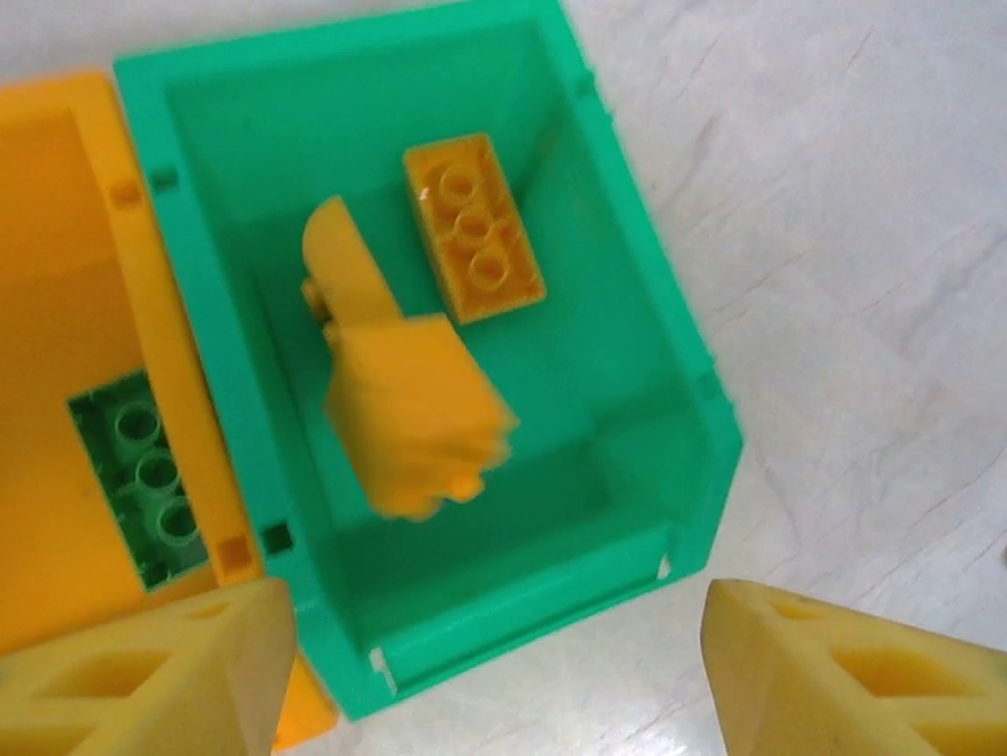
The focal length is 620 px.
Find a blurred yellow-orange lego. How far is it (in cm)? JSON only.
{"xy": [413, 411], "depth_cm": 15.3}
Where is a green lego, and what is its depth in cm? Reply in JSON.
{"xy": [139, 487], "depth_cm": 18.4}
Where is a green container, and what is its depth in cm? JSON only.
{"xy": [669, 300], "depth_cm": 16.3}
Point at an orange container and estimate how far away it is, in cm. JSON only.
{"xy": [63, 282], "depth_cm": 20.8}
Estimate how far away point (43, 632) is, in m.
0.19
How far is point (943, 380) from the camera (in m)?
0.26
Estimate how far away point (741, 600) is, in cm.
8.1
